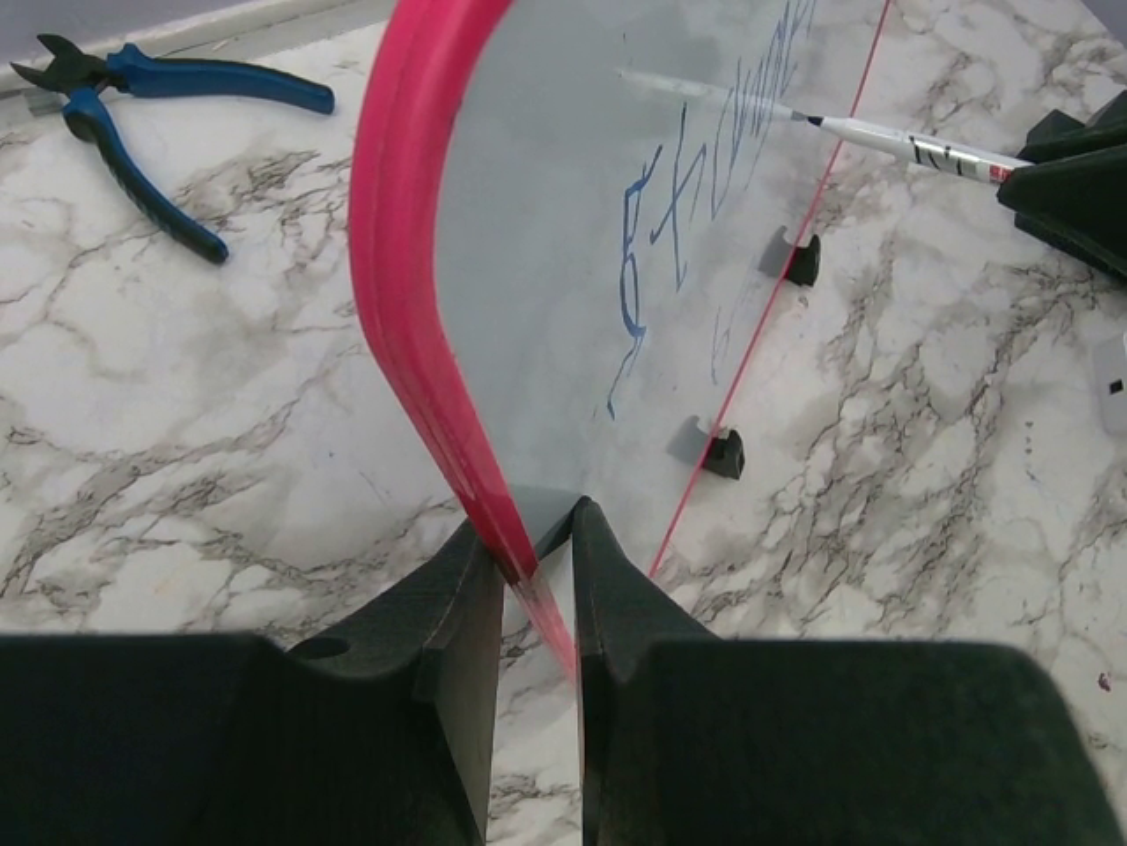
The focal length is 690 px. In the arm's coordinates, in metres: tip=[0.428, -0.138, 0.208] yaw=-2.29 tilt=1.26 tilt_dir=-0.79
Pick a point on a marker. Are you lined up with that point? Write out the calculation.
Marker: pixel (979, 166)
Spot straight below the gripper: (538, 519)
Offset right in the picture ≈ 0.157 m
Offset up in the picture ≈ 0.138 m
Picture right, in the arm's axes = (cos(yaw), sin(yaw)) = (cos(-2.29), sin(-2.29)) = (-0.659, -0.752)
Picture up, in the arm's axes = (-sin(yaw), cos(yaw)) = (0.752, -0.659)
Move = offset right × picture right + offset up × picture up = 0.157 × (-0.659, -0.752) + 0.138 × (0.752, -0.659) = (0.000, -0.209) m
New position = tip + move = (0.428, -0.138) + (0.000, -0.209) = (0.428, -0.347) m
Distance to move = √(0.000² + (-0.209)²) = 0.209 m
Lined up (within 0.02 m)? 0.209 ≥ 0.02, so no
